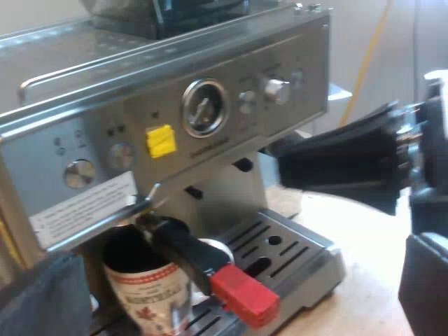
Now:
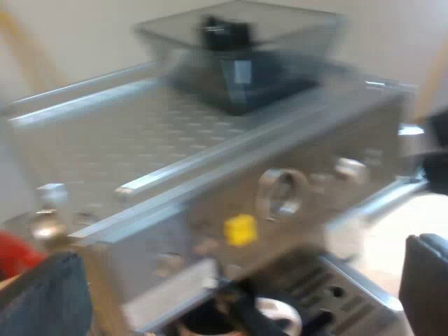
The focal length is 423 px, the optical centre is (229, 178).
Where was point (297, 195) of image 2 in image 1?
[221, 111]
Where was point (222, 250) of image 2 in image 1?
[143, 164]
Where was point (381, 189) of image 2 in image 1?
[310, 119]
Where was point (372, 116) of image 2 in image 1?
[296, 35]
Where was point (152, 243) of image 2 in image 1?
[59, 144]
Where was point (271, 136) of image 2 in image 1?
[191, 42]
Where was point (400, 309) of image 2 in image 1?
[336, 251]
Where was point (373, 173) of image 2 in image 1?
[301, 100]
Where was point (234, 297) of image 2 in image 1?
[162, 225]
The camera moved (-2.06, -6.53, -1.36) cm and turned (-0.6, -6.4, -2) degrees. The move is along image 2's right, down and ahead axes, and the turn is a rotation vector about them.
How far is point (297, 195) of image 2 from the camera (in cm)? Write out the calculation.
Same point in image 1: (221, 111)
Lens distortion: small
Without the rotation = (221, 111) rotated by (0.6, 6.4, 2) degrees = (271, 107)
Shift in y = 107 − 195 = -88 px
Pixels from centre = 107 − 178 = -71 px
Depth = (focal length × move down − pixels from centre × move ahead) ÷ shift = (423 × (-6.53) − (-71) × (-1.36)) ÷ (-88) = (-2762.19 − 96.56) ÷ (-88) = -2858.75 ÷ (-88) = 32.5 cm
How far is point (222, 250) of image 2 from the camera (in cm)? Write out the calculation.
Same point in image 1: (143, 164)
Lens distortion: small
Without the rotation = (143, 164) rotated by (0.6, 6.4, 2) degrees = (192, 158)
Shift in y = 158 − 250 = -92 px
Pixels from centre = 158 − 178 = -20 px
Depth = (focal length × move down − pixels from centre × move ahead) ÷ shift = (423 × (-6.53) − (-20) × (-1.36)) ÷ (-92) = (-2762.19 − 27.2) ÷ (-92) = -2789.39 ÷ (-92) = 30.3 cm
